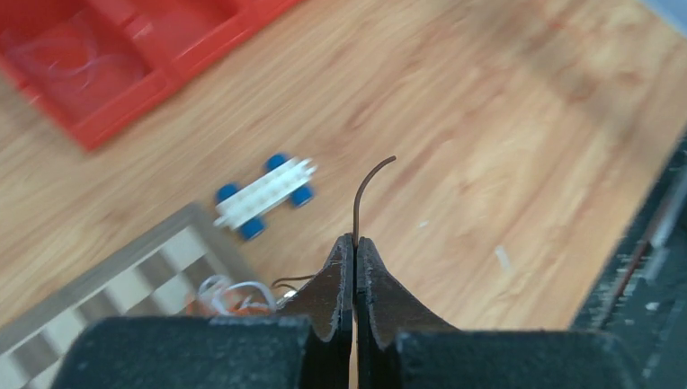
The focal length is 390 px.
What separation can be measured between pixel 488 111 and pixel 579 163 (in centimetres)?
14.6

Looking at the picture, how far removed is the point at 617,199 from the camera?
516 millimetres

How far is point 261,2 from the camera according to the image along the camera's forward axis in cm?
47.7

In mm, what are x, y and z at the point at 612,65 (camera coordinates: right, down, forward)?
(424, -204, 592)

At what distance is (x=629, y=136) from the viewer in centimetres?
55.4

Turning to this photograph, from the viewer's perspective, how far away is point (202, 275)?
0.390 meters

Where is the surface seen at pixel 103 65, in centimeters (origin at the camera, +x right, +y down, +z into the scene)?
(-28.2, -15.3, 46.8)

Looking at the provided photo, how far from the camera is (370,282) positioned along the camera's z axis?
9.8 centimetres

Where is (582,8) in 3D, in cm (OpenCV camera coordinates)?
(39.1, -30.5, 62.0)

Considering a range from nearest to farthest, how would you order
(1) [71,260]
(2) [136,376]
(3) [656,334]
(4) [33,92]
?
(2) [136,376] → (4) [33,92] → (1) [71,260] → (3) [656,334]

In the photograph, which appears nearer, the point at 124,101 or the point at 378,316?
the point at 378,316

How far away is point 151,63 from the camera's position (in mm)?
426

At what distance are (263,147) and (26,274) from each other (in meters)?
0.267

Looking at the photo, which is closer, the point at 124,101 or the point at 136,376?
the point at 136,376

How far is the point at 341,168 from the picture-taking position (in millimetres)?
473

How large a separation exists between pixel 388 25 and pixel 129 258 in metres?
0.440

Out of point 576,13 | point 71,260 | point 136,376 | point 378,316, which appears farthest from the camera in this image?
point 576,13

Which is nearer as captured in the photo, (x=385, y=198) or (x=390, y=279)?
(x=390, y=279)

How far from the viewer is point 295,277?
0.426 meters

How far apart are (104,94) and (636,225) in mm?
696

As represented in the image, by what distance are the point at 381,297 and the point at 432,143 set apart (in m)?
0.437

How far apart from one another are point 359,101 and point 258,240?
219mm

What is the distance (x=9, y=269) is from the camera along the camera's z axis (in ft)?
1.282
